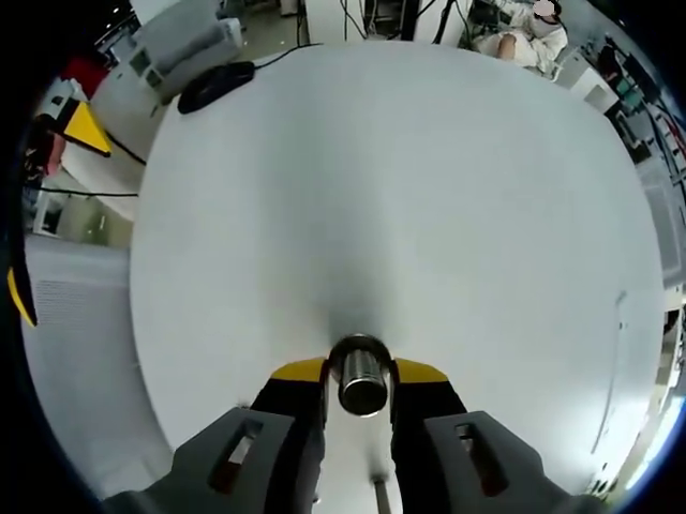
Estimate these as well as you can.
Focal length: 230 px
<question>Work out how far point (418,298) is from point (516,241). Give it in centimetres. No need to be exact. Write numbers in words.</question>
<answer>Ten centimetres.</answer>
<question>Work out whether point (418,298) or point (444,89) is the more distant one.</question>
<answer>Point (444,89).</answer>
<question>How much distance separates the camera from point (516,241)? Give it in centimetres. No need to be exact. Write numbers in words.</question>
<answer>Fifteen centimetres.</answer>
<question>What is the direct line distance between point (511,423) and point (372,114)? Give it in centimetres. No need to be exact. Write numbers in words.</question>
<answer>Thirty-one centimetres.</answer>
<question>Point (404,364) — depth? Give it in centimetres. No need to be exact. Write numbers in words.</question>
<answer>Ten centimetres.</answer>
